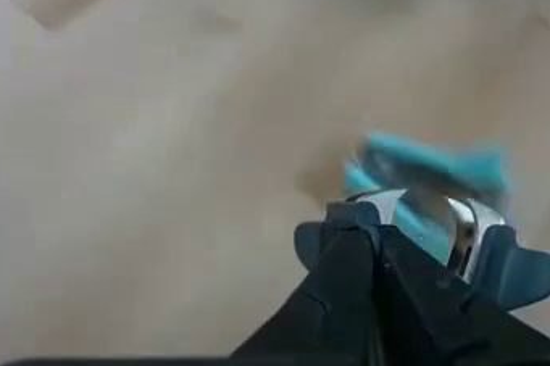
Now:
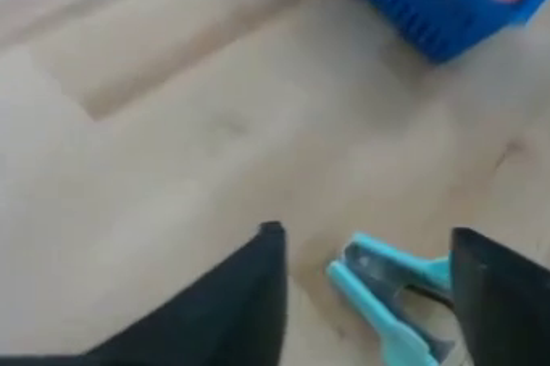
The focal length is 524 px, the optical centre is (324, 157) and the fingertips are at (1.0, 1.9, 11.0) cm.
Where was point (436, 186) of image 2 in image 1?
[449, 71]
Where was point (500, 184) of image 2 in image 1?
[520, 63]
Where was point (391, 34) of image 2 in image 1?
out of view
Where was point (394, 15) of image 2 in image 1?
out of view
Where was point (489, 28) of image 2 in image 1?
out of view
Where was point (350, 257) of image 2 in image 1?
[368, 162]
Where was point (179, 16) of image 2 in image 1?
out of view
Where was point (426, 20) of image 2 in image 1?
out of view
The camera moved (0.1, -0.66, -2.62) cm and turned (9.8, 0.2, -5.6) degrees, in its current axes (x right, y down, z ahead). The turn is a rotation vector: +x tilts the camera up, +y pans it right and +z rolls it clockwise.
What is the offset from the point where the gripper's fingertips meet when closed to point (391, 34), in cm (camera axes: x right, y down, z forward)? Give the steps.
In image 1: out of view, so can't triangulate
Depth by eye ≈ 29.5 cm
Right of the camera = (x - centre x) × depth / focal length = (391 - 324) × 29.5 / 524 = 3.8 cm
Down from the camera = (y - centre y) × depth / focal length = (34 - 157) × 29.5 / 524 = -6.9 cm
From the fingertips = (right, down, depth) - fingertips = (3.8, -6.9, 29.5) - (1.0, 1.9, 11.0) = (2.8, -8.8, 18.5) cm
Between the fingers? no
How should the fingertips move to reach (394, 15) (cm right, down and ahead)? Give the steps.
In image 1: out of view, so can't triangulate
Depth by eye ≈ 29.1 cm
Right of the camera = (x - centre x) × depth / focal length = (394 - 324) × 29.1 / 524 = 3.9 cm
Down from the camera = (y - centre y) × depth / focal length = (15 - 157) × 29.1 / 524 = -7.9 cm
From the fingertips = (right, down, depth) - fingertips = (3.9, -7.9, 29.1) - (1.0, 1.9, 11.0) = (2.9, -9.8, 18.1) cm
Between the fingers? no
